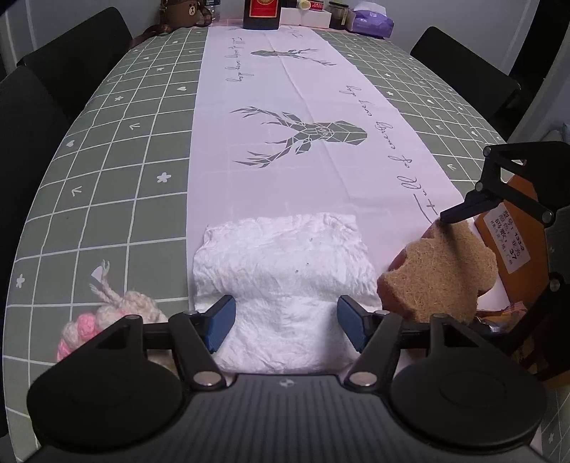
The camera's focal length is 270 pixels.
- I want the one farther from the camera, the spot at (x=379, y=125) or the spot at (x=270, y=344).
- The spot at (x=379, y=125) lies farther out.
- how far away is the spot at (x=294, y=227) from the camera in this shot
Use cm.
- 18.4 centimetres, roughly.
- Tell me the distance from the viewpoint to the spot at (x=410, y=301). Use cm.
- Estimated at 15.2 centimetres.
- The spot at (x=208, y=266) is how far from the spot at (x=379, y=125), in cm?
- I'd say 29.0 centimetres.
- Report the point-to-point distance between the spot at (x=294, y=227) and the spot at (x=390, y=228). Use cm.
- I'd say 9.6 centimetres.
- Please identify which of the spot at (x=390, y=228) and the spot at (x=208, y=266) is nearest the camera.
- Closer: the spot at (x=208, y=266)
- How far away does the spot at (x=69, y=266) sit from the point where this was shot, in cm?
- The depth is 16.4 centimetres.
